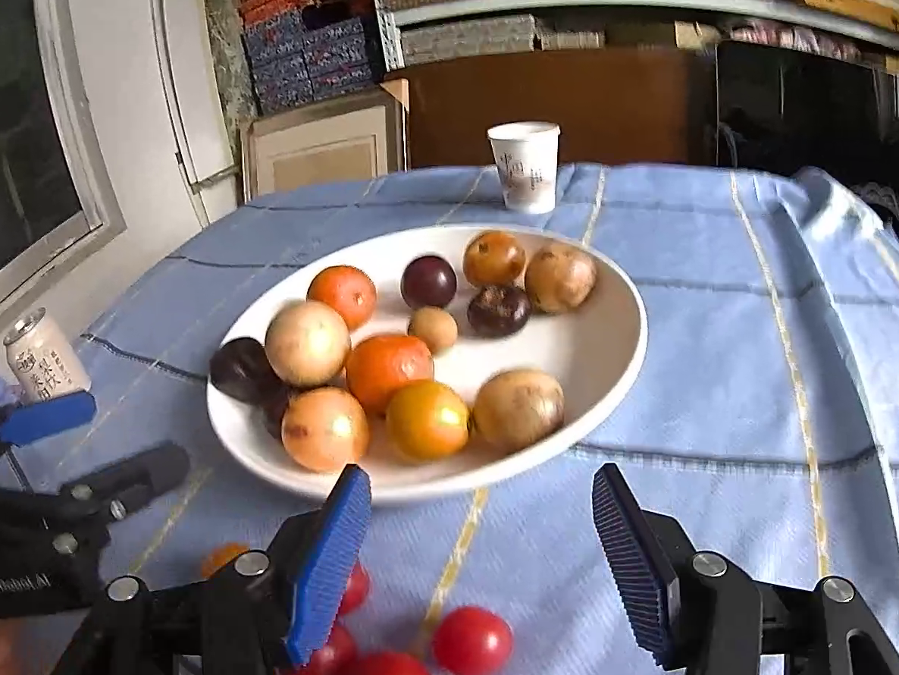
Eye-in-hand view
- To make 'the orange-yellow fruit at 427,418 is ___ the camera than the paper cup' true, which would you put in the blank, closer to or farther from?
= closer to
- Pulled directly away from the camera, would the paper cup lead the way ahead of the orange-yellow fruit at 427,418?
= yes
